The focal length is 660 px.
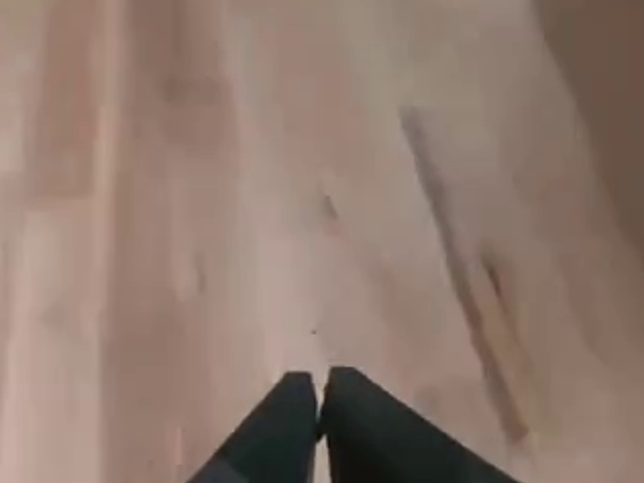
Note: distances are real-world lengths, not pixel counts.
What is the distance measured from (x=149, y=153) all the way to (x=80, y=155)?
4.6 cm

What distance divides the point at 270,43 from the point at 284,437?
0.386 meters

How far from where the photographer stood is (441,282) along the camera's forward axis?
313 millimetres

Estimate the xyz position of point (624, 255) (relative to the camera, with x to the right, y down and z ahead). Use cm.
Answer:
(13.3, 0.7, 30.8)

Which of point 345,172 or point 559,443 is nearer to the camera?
point 559,443

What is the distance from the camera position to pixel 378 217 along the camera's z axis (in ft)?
1.114

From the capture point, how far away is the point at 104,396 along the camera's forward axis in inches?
11.68

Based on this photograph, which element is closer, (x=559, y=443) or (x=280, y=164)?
(x=559, y=443)

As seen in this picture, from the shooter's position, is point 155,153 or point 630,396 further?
point 155,153

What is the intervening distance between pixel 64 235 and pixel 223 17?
19.2 centimetres

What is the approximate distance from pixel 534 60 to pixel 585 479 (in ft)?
0.774

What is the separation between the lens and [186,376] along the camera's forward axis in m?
0.298

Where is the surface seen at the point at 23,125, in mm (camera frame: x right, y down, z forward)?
(-196, -76, 418)

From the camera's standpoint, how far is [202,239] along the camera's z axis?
1.133ft

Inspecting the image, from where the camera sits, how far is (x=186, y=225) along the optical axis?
1.157 feet

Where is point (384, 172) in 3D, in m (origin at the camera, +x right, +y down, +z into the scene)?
(0.031, -0.036, 0.357)

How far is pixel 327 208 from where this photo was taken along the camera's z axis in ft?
1.138

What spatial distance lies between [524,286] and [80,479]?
21.5cm

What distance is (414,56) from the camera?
1.338ft

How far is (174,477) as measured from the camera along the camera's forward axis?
26.9 cm

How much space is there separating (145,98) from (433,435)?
1.235 feet
